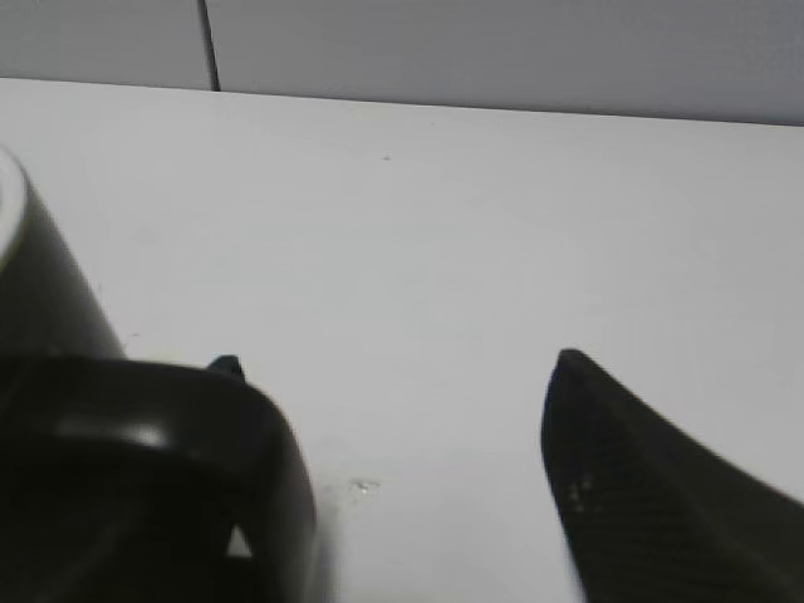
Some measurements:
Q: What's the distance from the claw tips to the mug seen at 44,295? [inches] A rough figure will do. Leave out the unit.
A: 3
